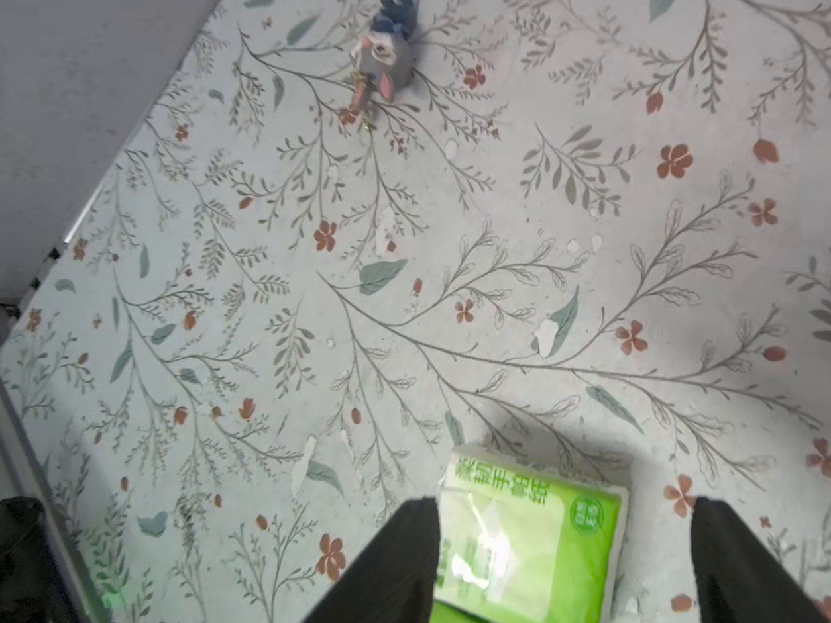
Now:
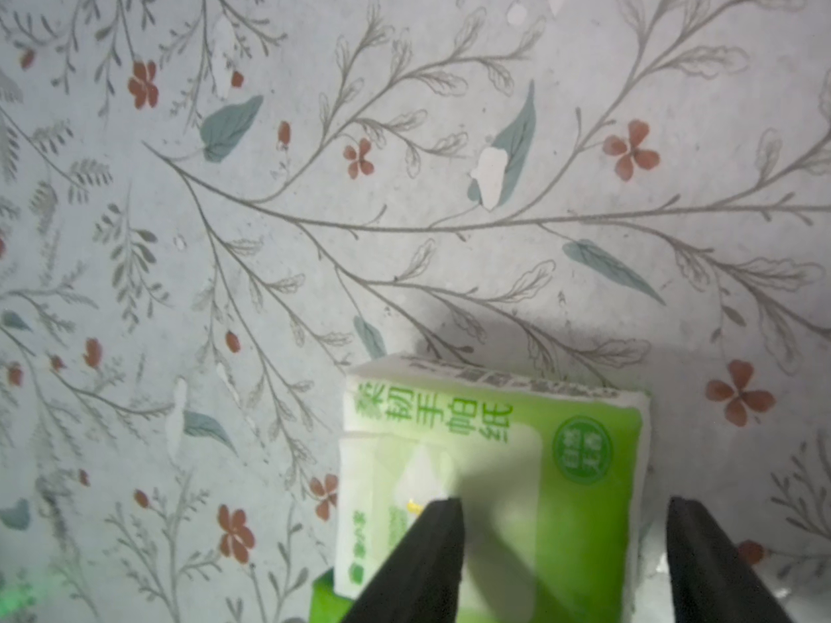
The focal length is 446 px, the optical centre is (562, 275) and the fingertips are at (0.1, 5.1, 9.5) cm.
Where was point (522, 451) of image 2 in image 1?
[552, 511]
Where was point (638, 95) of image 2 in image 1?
[638, 306]
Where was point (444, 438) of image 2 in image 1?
[507, 498]
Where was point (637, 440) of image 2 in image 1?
[618, 516]
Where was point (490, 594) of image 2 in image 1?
[522, 600]
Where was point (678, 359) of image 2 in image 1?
[649, 469]
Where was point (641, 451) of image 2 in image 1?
[620, 523]
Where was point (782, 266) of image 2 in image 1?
[712, 421]
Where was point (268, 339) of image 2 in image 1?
[382, 418]
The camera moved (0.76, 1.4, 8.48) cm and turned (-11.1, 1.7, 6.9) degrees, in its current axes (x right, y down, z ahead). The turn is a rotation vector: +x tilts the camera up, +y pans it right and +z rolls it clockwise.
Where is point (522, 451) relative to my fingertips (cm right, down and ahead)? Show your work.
In image 1: (552, 511)
Lens distortion: small, but non-square pixels can throw off triangulation
Estimated depth ≈ 9.4 cm
Right of the camera ≈ -0.9 cm
Down from the camera ≈ 3.5 cm
Offset = (right, down, depth) - fingertips = (-0.9, 3.5, 9.4) - (0.1, 5.1, 9.5) = (-1.0, -1.6, -0.1) cm
Between the fingers? maybe
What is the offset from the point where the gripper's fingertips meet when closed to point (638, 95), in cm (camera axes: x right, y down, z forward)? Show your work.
In image 1: (638, 306)
Lens distortion: small, but non-square pixels can throw off triangulation
Estimated depth ≈ 11.6 cm
Right of the camera ≈ 2.0 cm
Down from the camera ≈ -4.4 cm
Offset = (right, down, depth) - fingertips = (2.0, -4.4, 11.6) - (0.1, 5.1, 9.5) = (1.9, -9.5, 2.1) cm
Between the fingers? no
